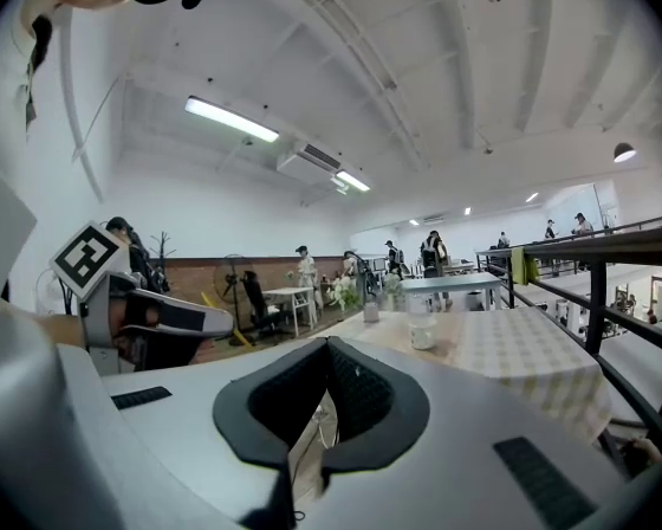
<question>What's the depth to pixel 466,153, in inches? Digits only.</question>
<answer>125.0</answer>
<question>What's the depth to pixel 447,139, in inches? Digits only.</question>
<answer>113.5</answer>
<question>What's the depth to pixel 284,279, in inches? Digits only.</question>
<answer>143.3</answer>
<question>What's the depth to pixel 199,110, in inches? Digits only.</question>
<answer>49.8</answer>
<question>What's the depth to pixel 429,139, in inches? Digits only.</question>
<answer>115.0</answer>
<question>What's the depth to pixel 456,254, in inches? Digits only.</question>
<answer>170.9</answer>
